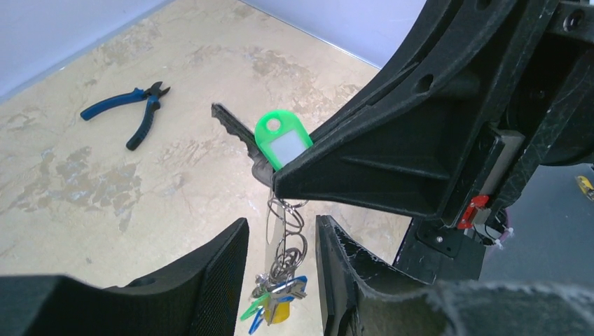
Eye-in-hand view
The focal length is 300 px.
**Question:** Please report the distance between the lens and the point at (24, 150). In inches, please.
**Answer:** 19.1in

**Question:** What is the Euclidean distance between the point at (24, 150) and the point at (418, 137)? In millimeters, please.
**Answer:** 610mm

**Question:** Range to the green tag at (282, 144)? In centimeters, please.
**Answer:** 14.0cm

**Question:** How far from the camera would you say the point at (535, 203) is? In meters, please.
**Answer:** 0.553m

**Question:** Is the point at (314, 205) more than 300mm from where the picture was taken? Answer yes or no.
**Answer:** Yes

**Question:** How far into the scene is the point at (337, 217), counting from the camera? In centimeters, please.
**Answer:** 49.6cm

